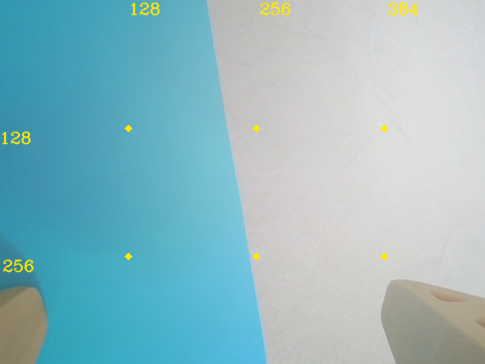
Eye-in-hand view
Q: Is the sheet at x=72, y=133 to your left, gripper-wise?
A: yes
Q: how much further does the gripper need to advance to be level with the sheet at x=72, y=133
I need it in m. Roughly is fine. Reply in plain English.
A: 0.02 m.
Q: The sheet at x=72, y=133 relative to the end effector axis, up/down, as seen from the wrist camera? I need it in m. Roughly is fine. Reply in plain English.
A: Target offset 0.04 m up.
